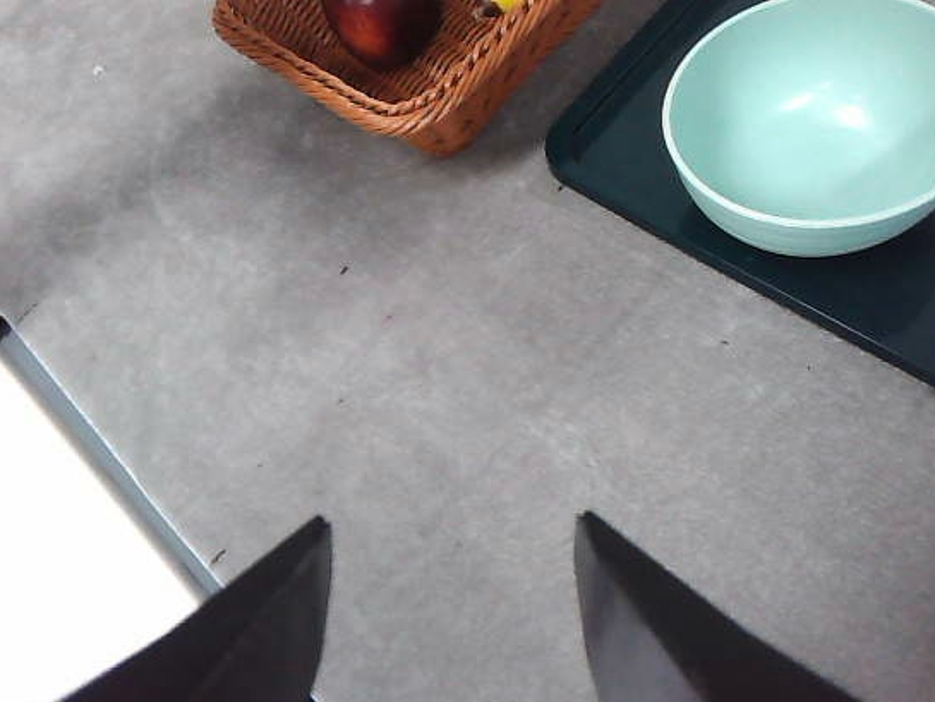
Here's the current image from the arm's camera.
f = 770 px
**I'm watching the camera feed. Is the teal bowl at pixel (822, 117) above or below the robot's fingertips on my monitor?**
Above

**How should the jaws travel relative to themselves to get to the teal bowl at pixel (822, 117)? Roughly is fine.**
Right 7 inches, up 2 inches, forward 11 inches

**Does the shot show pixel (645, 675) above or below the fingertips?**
Below

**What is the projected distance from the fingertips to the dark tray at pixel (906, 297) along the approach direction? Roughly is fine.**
Approx. 8 inches

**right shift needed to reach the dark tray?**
Yes

